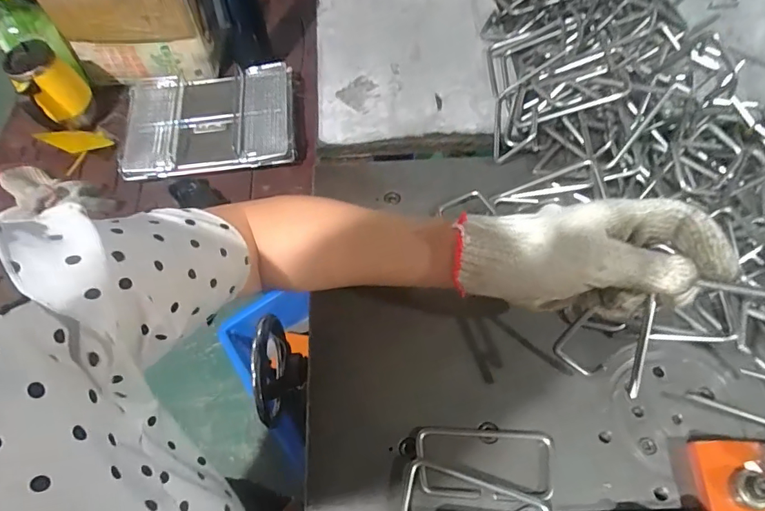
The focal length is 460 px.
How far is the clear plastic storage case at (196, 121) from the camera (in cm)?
84.1
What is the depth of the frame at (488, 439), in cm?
35.1
